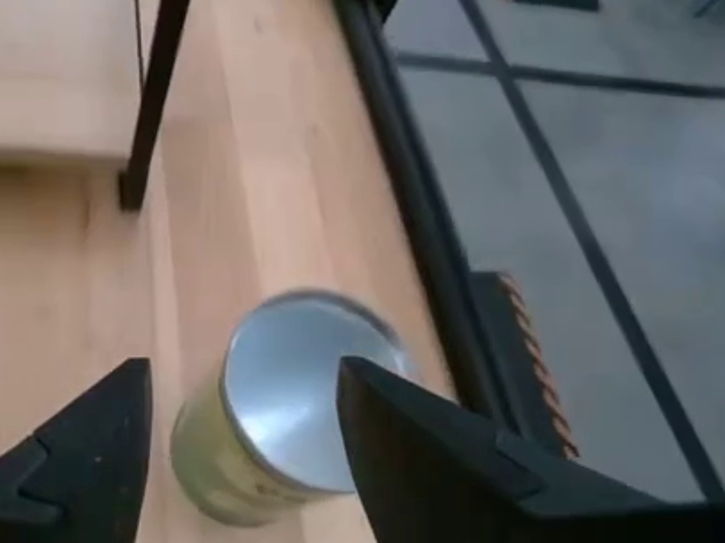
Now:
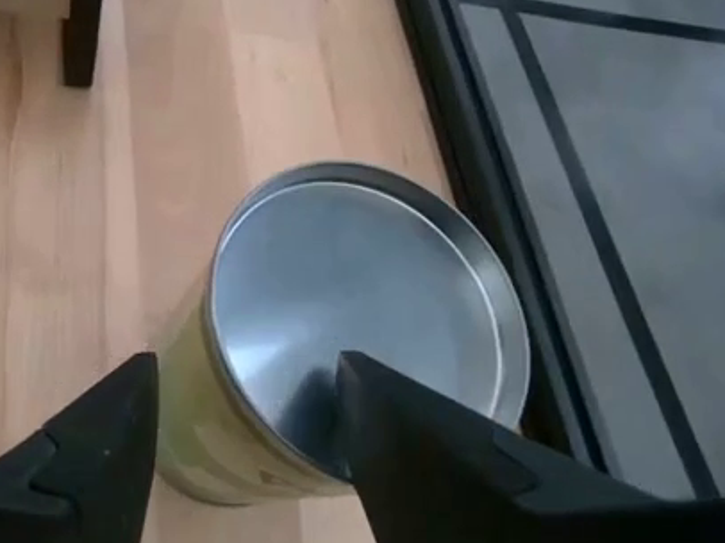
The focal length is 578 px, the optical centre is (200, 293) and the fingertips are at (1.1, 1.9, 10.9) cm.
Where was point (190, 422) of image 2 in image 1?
[211, 454]
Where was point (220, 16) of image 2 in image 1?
[235, 151]
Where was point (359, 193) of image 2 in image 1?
[330, 312]
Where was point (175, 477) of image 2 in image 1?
[204, 504]
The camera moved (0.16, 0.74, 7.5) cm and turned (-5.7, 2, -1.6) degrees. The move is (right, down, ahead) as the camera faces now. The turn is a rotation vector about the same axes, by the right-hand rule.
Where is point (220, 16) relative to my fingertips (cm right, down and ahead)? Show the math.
In image 1: (235, 151)
Lens distortion: small
Without the rotation = (235, 151) rotated by (5.7, -2, 1.6) degrees = (220, 89)
Disparity in y = 89 − 16 = 73 px
Pixels from centre = 89 − 293 = -204 px
Depth = (focal length × move down − pixels from centre × move ahead) / disparity = (578 × 0.74 − (-204) × 7.5) / 73 = (427.72 − (-1530)) / 73 = 1957.72 / 73 = 26.8 cm
Right of the camera = (x − centre x) × depth / focal length = (220 − 200) × 26.8 / 578 = 0.9 cm
Down from the camera = (y − centre y) × depth / focal length = (16 − 293) × 26.8 / 578 = -12.8 cm
Offset = (right, down, depth) − fingertips = (0.9, -12.8, 26.8) − (1.1, 1.9, 10.9) = (-0.2, -14.7, 15.9) cm
Between the fingers? no
